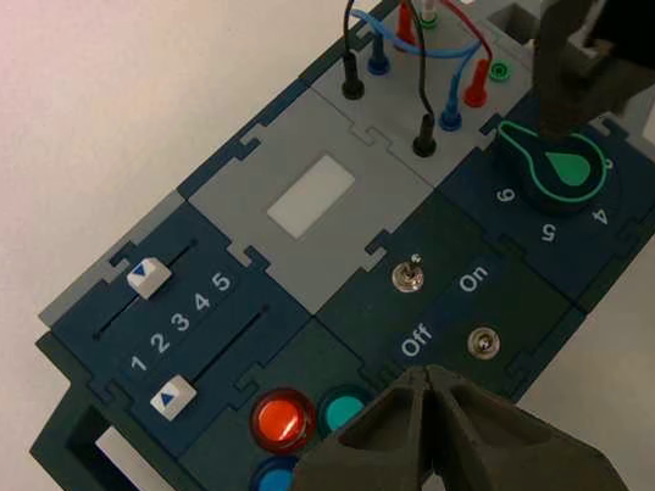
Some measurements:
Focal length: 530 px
The red push button — how wide is it in reality? Answer: The real width of the red push button is roughly 3.2 centimeters.
I want to know how far the red push button is from the camera. Answer: The distance from the camera to the red push button is 25.7 centimeters.
